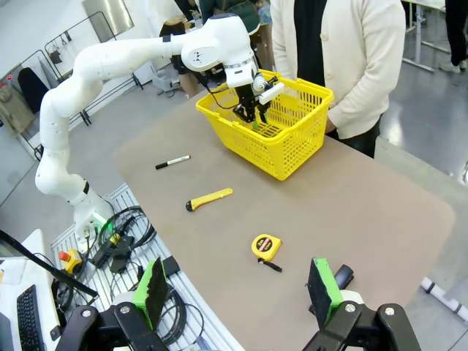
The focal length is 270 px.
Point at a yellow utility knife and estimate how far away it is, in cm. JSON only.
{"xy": [194, 204], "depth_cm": 76.5}
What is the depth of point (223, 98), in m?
0.839
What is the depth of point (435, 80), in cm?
224.3
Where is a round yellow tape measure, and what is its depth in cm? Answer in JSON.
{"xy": [265, 245], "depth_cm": 60.5}
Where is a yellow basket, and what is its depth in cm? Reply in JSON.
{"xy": [276, 145], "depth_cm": 60.3}
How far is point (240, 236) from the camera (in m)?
0.665
